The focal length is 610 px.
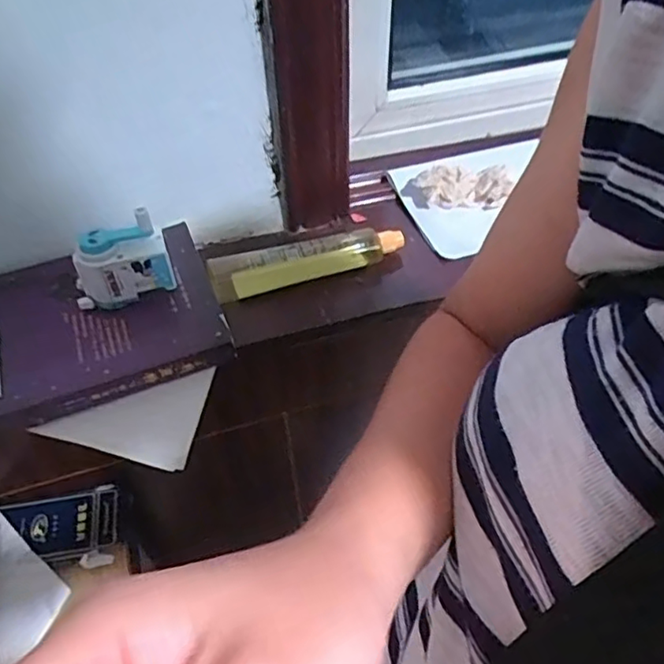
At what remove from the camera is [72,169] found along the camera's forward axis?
26.67 inches

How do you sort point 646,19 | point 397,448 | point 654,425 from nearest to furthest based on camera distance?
point 654,425
point 646,19
point 397,448

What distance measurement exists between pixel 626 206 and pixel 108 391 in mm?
436

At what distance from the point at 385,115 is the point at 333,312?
11.70 inches

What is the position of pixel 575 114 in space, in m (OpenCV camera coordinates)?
(0.115, -0.103, 0.287)

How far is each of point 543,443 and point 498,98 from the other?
26.70 inches

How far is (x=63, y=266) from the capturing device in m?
0.598

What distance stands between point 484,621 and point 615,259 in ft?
0.483

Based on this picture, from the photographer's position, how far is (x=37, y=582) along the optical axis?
0.594 meters

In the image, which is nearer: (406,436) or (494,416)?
(494,416)

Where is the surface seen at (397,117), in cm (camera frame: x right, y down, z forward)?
(8.2, -26.7, 75.3)

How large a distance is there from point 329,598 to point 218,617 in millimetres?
32

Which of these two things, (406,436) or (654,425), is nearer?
(654,425)

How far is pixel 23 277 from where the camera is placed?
601mm

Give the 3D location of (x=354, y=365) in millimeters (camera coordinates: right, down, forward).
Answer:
(24, 36, 648)

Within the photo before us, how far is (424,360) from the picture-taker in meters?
0.337

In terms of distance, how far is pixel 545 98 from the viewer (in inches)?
31.00

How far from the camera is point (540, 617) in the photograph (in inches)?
8.00

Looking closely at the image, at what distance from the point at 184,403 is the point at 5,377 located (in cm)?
14.9

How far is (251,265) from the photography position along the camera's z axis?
60.0 centimetres

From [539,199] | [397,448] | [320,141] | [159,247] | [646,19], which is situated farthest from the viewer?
[320,141]

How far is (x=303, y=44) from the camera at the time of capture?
52.6 centimetres

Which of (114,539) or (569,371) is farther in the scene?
(114,539)
